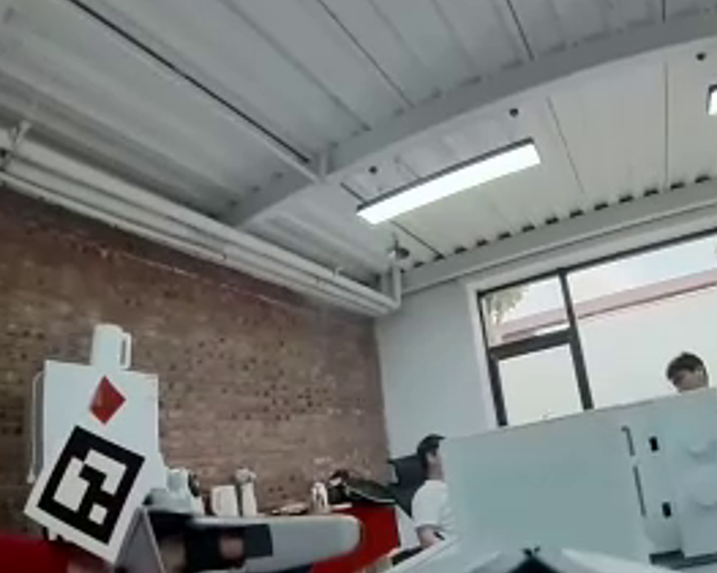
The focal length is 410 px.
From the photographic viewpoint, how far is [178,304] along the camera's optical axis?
293.1cm

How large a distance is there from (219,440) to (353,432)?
4.423ft

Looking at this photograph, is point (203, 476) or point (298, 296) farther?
point (298, 296)

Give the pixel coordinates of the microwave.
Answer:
(598, 476)

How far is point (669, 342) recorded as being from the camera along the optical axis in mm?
2798

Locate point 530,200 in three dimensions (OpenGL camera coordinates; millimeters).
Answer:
(1349, 745, -3187)

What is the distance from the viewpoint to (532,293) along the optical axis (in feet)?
12.31

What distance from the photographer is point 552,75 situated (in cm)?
185.9

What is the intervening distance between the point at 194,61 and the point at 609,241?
10.894 ft

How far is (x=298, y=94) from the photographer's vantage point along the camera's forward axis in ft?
7.56

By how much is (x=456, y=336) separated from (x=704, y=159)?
2.77 metres

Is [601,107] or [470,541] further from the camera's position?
[601,107]

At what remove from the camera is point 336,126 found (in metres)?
2.53

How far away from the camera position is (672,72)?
1.85 metres

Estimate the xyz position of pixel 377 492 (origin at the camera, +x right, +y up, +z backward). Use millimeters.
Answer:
(62, -1477, -2849)

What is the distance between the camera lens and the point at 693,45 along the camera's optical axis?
4.764ft

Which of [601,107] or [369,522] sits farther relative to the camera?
[369,522]

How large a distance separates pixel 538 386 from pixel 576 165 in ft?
6.62
